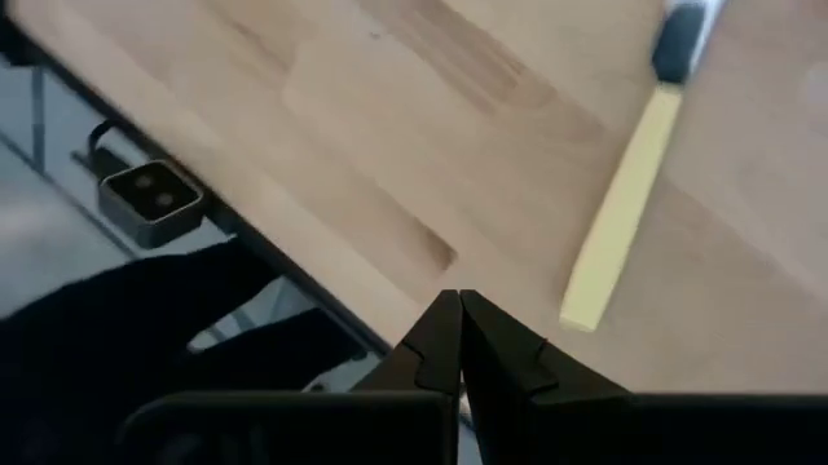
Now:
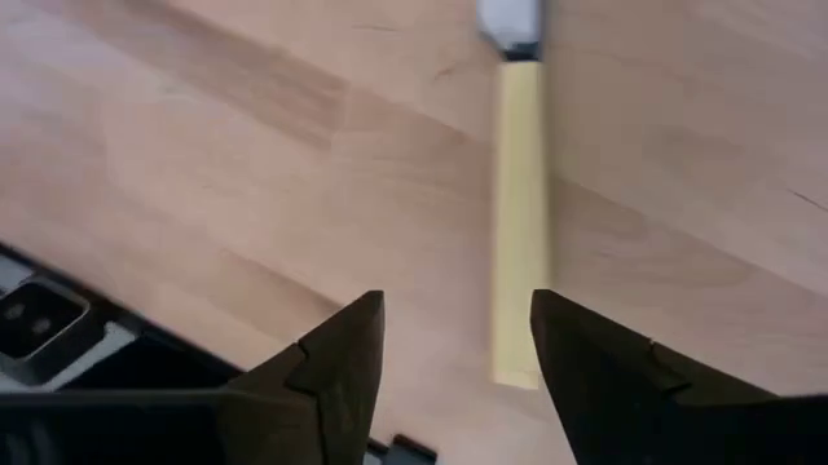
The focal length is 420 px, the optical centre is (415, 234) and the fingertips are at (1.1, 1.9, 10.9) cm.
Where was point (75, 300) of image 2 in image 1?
[191, 186]
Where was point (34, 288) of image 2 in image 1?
[159, 167]
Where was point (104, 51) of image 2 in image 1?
out of view
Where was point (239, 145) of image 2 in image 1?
[417, 95]
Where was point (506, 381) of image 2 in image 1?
[574, 319]
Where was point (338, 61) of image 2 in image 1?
[531, 52]
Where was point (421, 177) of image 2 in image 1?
[558, 152]
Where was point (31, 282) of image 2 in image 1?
[159, 162]
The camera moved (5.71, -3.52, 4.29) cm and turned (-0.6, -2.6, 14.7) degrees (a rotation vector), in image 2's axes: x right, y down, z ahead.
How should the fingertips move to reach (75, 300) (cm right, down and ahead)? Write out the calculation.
In image 1: (191, 186)
Lens distortion: small
Corrected for the turn = (191, 186) rotated by (0.6, 2.6, -14.7) degrees = (209, 237)
Shift in x = 209 - 75 = 134 px
Pixels from centre = 209 - 415 = -206 px
Depth = (focal length * move right - pixels from centre * move ahead) / shift = (420 * 5.71 - (-206) * 4.29) / 134 = (2398.2 - (-883.74)) / 134 = 3281.94 / 134 = 24.5 cm
Right of the camera ≈ -20.1 cm
Down from the camera ≈ 3.9 cm
From the fingertips = (right, down, depth) - fingertips = (-20.1, 3.9, 24.5) - (1.1, 1.9, 10.9) = (-21.2, 2.0, 13.6) cm
Between the fingers? no
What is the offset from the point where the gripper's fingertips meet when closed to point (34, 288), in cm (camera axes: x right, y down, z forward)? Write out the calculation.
In image 1: (159, 167)
Lens distortion: small
Corrected for the turn = (159, 167) rotated by (0.6, 2.6, -14.7) degrees = (175, 227)
Shift in x = 175 - 34 = 141 px
Pixels from centre = 175 - 415 = -240 px
Depth = (focal length * move right - pixels from centre * move ahead) / shift = (420 * 5.71 - (-240) * 4.29) / 141 = (2398.2 - (-1029.6)) / 141 = 3427.8 / 141 = 24.3 cm
Right of the camera ≈ -22.4 cm
Down from the camera ≈ 3.2 cm
From the fingertips = (right, down, depth) - fingertips = (-22.4, 3.2, 24.3) - (1.1, 1.9, 10.9) = (-23.5, 1.3, 13.4) cm
Between the fingers? no
